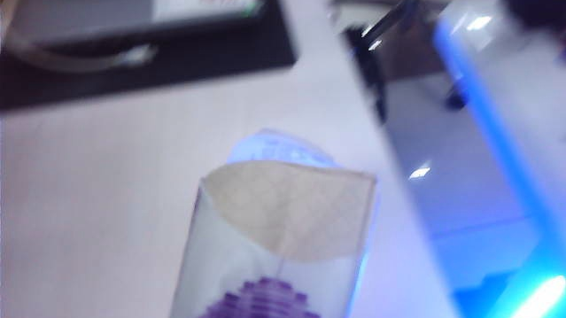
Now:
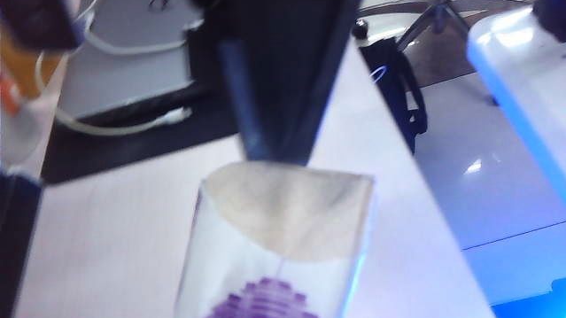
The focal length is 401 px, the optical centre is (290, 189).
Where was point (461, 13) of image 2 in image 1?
[426, 16]
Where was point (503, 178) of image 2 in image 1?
[448, 178]
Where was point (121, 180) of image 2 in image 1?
[74, 113]
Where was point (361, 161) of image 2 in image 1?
[329, 123]
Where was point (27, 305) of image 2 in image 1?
out of view
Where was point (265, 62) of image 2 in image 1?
moved
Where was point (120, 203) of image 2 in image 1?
[70, 136]
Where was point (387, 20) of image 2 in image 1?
[355, 13]
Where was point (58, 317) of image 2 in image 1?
out of view
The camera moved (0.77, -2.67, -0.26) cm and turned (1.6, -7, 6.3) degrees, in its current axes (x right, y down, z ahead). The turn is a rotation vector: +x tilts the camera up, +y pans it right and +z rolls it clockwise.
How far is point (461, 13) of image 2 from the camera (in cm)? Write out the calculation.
Same point in image 1: (426, 16)
Lens distortion: small
With the camera's turn undone = (426, 16) rotated by (-1.6, 7, -6.3) degrees = (461, 4)
Disparity in y = 4 - 13 = -9 px, too small to triangulate
Depth by eye ~ 138.0 cm
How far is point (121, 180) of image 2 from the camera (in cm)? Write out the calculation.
Same point in image 1: (74, 113)
Lens distortion: small
With the camera's turn undone = (74, 113) rotated by (-1.6, 7, -6.3) degrees = (128, 149)
Disparity in y = 149 - 180 = -31 px
Pixels from centre = 149 - 189 = -40 px
Depth = (focal length * move down - pixels from centre * move ahead) / disparity = (401 * (-2.67) - (-40) * (-0.26)) / (-31) = (-1070.67 - 10.4) / (-31) = -1081.07 / (-31) = 34.9 cm
